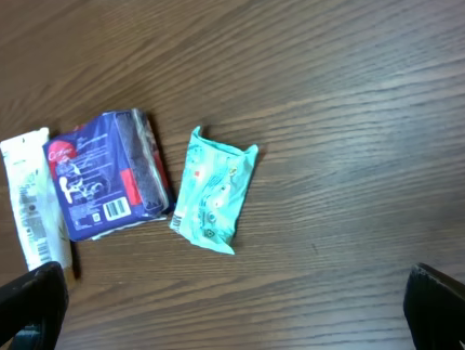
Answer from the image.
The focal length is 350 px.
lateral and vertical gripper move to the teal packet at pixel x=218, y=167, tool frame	left: 1.6 cm and down: 8.6 cm
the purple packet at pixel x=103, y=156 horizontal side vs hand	left
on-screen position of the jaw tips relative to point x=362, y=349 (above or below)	above
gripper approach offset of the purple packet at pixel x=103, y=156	26.0 cm
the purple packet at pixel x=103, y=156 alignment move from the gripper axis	left: 13.9 cm and down: 8.4 cm
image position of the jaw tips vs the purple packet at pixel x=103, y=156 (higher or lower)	lower
